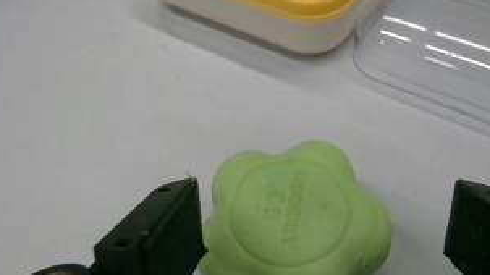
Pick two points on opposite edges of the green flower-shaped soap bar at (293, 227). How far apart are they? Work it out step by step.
Real span ≈ 6.1 cm
Endpoints: (214, 184), (373, 271)
Span in pixels = √((373 - 214)² + (271 - 184)²) = 181 px
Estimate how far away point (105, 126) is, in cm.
17.6
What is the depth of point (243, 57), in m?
0.198
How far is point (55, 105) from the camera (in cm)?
18.5
